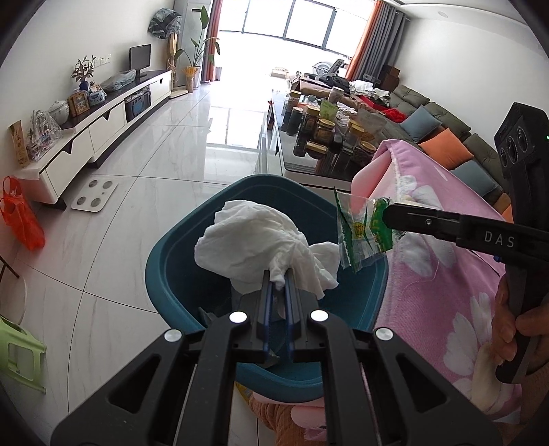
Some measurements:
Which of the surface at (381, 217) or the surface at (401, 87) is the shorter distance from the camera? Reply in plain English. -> Measured from the camera, the closer of the surface at (381, 217) and the surface at (401, 87) is the surface at (381, 217).
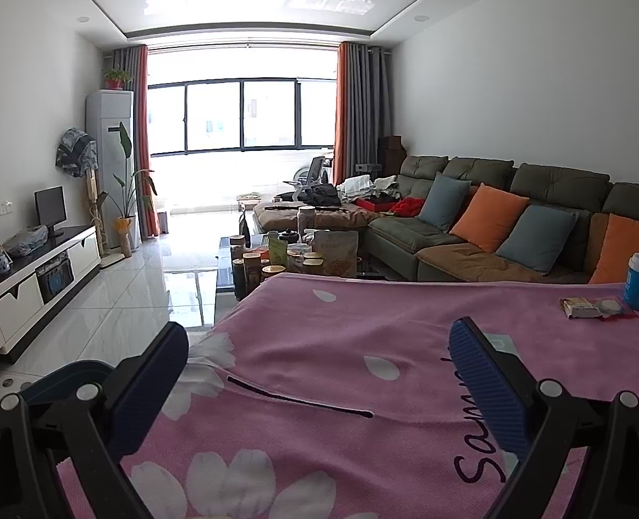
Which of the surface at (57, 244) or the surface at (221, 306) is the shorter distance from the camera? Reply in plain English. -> Measured from the camera, the closer of the surface at (57, 244) and the surface at (221, 306) is the surface at (221, 306).
